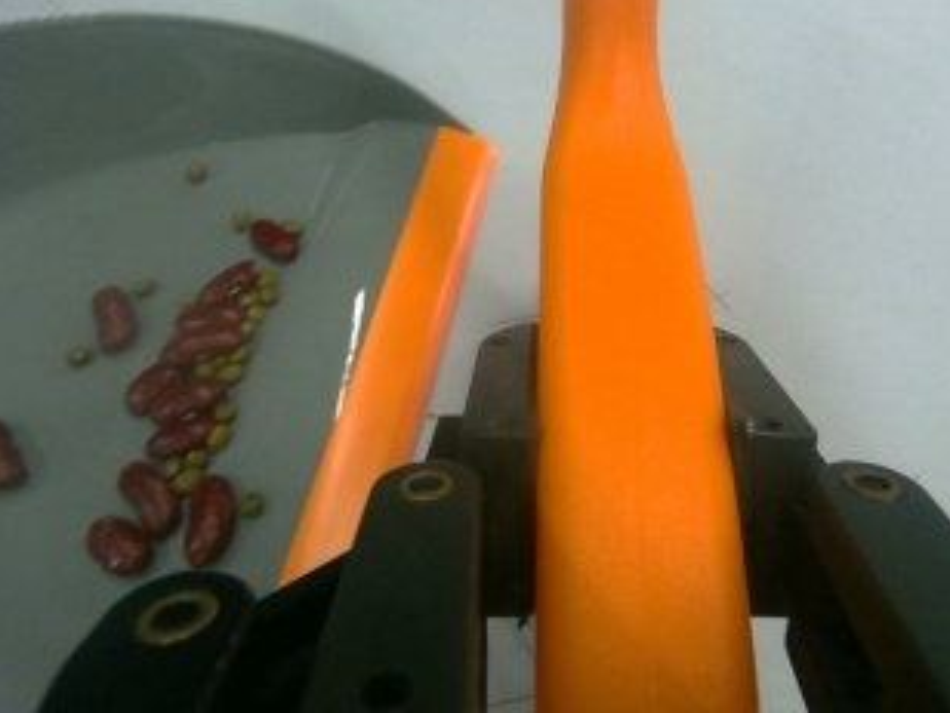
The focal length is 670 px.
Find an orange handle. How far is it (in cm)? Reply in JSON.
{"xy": [643, 597], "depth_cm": 7.0}
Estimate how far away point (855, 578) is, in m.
0.060
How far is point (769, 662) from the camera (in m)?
0.116
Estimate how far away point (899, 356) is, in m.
0.161
